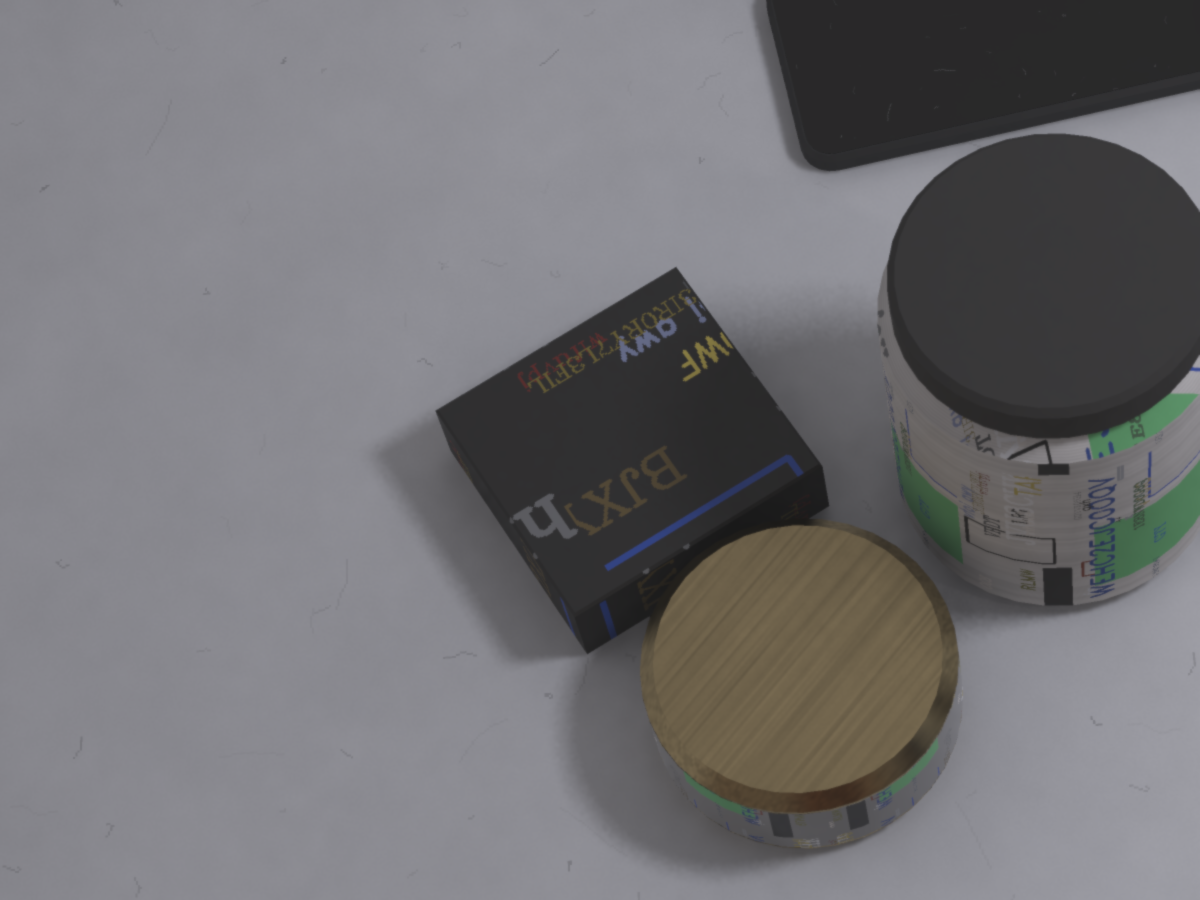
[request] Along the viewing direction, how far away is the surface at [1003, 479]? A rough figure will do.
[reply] 886 mm
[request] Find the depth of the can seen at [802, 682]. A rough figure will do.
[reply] 919 mm
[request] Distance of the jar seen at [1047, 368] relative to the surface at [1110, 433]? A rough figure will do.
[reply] 24 mm
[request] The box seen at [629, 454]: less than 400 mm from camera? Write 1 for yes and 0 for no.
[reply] 0
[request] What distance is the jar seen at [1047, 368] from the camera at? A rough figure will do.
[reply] 862 mm
